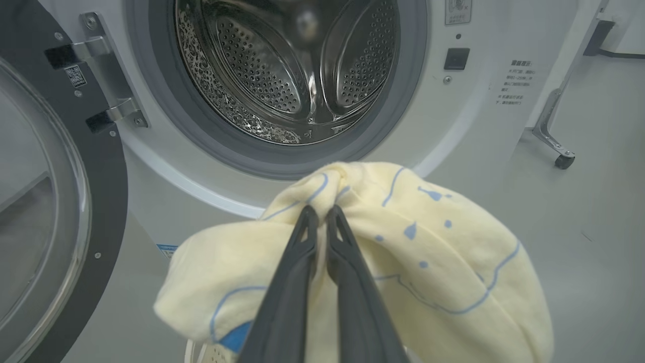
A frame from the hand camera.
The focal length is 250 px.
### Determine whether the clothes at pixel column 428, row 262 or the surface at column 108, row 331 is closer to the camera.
Going with the clothes at pixel column 428, row 262.

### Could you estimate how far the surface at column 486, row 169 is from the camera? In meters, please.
The surface at column 486, row 169 sits about 0.317 meters away.

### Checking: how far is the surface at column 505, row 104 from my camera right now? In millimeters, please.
Close to 263 millimeters.

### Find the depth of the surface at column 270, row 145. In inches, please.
15.4 inches, roughly.

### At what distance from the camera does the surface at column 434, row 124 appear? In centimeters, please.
Roughly 29.9 centimeters.

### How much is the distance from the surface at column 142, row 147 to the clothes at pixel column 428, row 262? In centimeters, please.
Roughly 40.0 centimeters.

